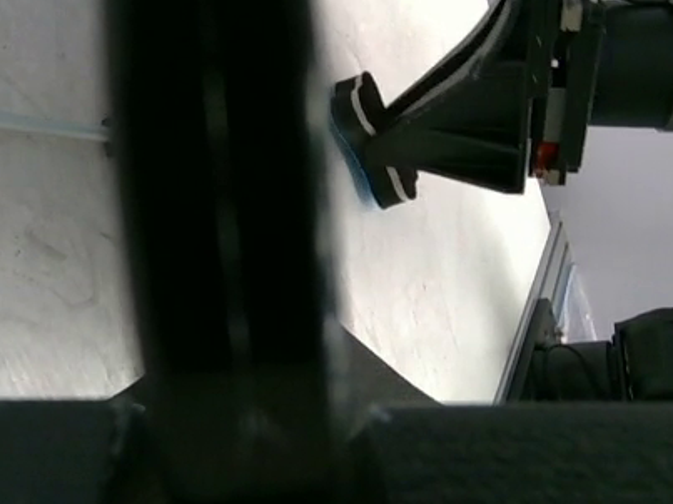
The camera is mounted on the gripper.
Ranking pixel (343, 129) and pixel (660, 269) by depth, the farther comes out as pixel (660, 269).
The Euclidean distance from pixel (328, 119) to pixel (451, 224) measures 6.9 in.
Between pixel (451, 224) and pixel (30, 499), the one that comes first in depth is pixel (30, 499).
